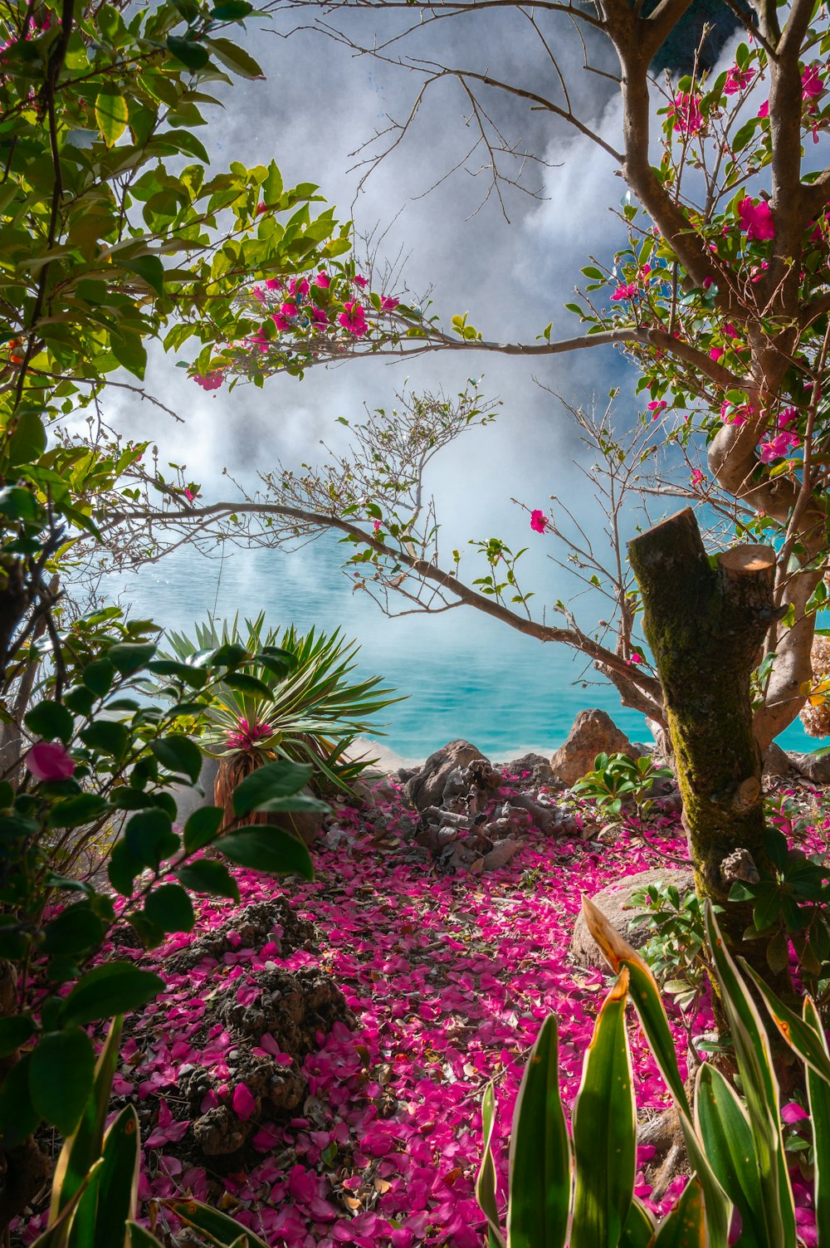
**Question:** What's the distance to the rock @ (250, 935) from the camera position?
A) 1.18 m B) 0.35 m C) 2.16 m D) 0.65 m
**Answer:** C

